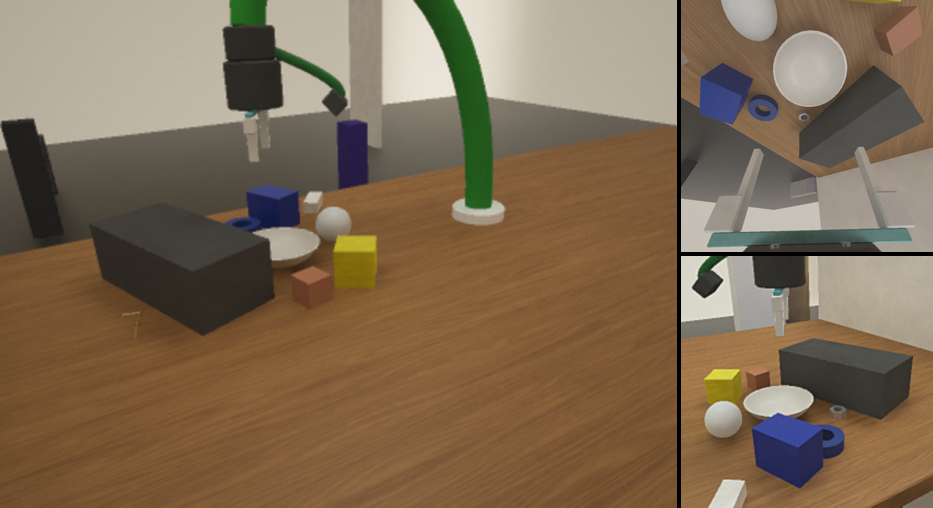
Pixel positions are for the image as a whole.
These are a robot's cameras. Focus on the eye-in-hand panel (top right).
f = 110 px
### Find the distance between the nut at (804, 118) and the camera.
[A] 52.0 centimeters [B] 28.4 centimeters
B

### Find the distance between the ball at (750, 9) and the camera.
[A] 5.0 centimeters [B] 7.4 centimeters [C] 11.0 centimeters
C

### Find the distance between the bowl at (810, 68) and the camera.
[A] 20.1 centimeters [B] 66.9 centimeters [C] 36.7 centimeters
A

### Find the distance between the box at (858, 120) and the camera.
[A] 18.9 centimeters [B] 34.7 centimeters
A

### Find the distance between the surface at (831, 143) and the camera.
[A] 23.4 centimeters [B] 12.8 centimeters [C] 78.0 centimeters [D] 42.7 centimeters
A

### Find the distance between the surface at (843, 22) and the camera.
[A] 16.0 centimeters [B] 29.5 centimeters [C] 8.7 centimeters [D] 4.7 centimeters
A

